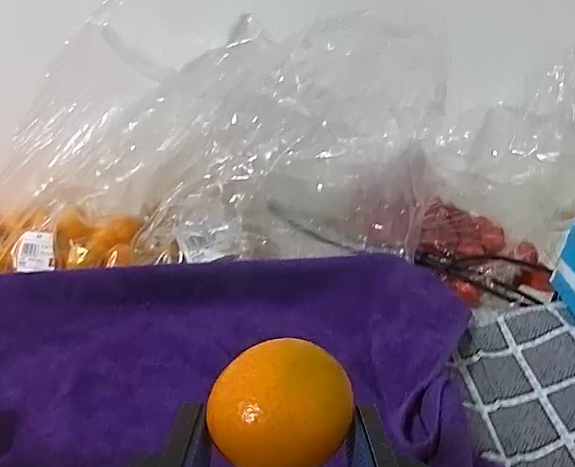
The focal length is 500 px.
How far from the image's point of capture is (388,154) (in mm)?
321

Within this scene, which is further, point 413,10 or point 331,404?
point 413,10

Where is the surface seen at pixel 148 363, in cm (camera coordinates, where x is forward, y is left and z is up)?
(30.4, 9.0, -8.3)

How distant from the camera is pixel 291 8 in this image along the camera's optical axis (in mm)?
424

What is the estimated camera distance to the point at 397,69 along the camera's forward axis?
10.75 inches

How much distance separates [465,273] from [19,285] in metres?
0.34

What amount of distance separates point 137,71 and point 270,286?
0.20 m

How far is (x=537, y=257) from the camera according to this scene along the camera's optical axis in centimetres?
37.6

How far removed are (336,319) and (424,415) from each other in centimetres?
11.9

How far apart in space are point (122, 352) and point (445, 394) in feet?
0.69

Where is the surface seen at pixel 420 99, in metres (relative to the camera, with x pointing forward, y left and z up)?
(0.292, -0.082, 0.084)

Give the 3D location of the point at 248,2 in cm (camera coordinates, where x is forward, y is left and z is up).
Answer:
(42.1, 3.4, 21.3)

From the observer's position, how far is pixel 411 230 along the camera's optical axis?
35.8 cm

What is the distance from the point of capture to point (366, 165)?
0.33 m

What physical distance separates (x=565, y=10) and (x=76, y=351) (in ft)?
1.80

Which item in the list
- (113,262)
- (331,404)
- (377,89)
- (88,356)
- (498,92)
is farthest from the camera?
(498,92)

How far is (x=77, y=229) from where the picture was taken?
40.2 cm

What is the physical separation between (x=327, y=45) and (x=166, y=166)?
20.2 cm

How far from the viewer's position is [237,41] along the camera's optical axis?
43.3 centimetres

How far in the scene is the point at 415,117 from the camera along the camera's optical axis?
30.1cm

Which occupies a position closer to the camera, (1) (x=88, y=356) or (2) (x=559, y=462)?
(2) (x=559, y=462)

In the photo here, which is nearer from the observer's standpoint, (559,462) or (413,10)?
(559,462)

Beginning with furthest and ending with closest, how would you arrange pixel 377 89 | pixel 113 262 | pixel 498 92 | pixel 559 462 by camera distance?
pixel 498 92, pixel 113 262, pixel 377 89, pixel 559 462
